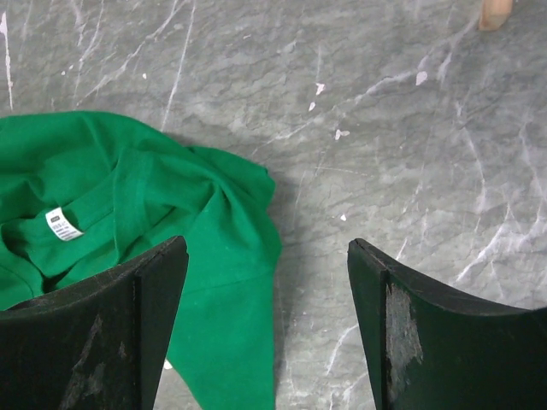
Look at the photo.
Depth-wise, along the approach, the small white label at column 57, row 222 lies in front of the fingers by 9 cm.
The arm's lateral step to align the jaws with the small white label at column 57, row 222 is 19 cm to the left.
